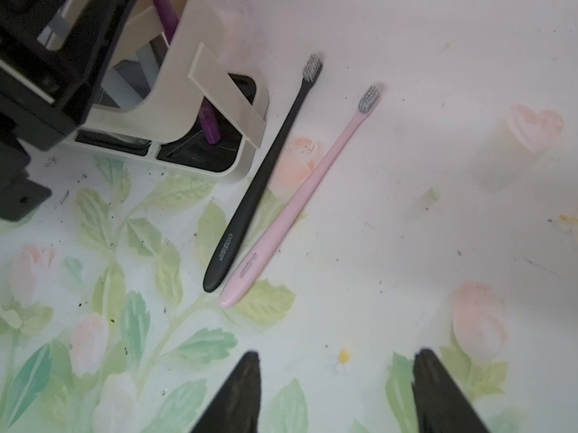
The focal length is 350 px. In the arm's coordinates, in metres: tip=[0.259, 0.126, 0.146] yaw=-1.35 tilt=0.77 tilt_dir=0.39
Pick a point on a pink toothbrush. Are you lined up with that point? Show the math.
Pink toothbrush: at (295, 203)
Going straight down, the gripper lands at: (372, 314)
Offset right in the picture ≈ -0.055 m
Offset up in the picture ≈ 0.070 m
Picture right, in the arm's axes = (cos(yaw), sin(yaw)) = (cos(-1.35), sin(-1.35)) = (0.219, -0.976)
Picture up, in the arm's axes = (-sin(yaw), cos(yaw)) = (0.976, 0.219)
Move = offset right × picture right + offset up × picture up = -0.055 × (0.219, -0.976) + 0.070 × (0.976, 0.219) = (0.056, 0.069) m
Target = tip + move = (0.259, 0.126) + (0.056, 0.069) = (0.315, 0.195) m
Length of the move = √(0.056² + 0.069²) = 0.089 m
Lined up (within 0.02 m)? 0.089 ≥ 0.02, so no
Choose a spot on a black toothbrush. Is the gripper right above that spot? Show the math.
Black toothbrush: at (264, 175)
Going straight down, the gripper lands at: (372, 314)
Offset right in the picture ≈ -0.080 m
Offset up in the picture ≈ 0.090 m
Picture right, in the arm's axes = (cos(yaw), sin(yaw)) = (cos(-1.35), sin(-1.35)) = (0.219, -0.976)
Picture up, in the arm's axes = (-sin(yaw), cos(yaw)) = (0.976, 0.219)
Move = offset right × picture right + offset up × picture up = -0.080 × (0.219, -0.976) + 0.090 × (0.976, 0.219) = (0.070, 0.098) m
Target = tip + move = (0.259, 0.126) + (0.070, 0.098) = (0.329, 0.224) m
Length of the move = √(0.070² + 0.098²) = 0.120 m
Lined up (within 0.02 m)? 0.120 ≥ 0.02, so no
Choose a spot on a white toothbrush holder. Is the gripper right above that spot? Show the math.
White toothbrush holder: at (194, 95)
Going straight down, the gripper lands at: (372, 314)
Offset right in the picture ≈ -0.089 m
Offset up in the picture ≈ 0.109 m
Picture right, in the arm's axes = (cos(yaw), sin(yaw)) = (cos(-1.35), sin(-1.35)) = (0.219, -0.976)
Picture up, in the arm's axes = (-sin(yaw), cos(yaw)) = (0.976, 0.219)
Move = offset right × picture right + offset up × picture up = -0.089 × (0.219, -0.976) + 0.109 × (0.976, 0.219) = (0.087, 0.111) m
Target = tip + move = (0.259, 0.126) + (0.087, 0.111) = (0.346, 0.237) m
Length of the move = √(0.087² + 0.111²) = 0.141 m
Lined up (within 0.02 m)? 0.141 ≥ 0.02, so no
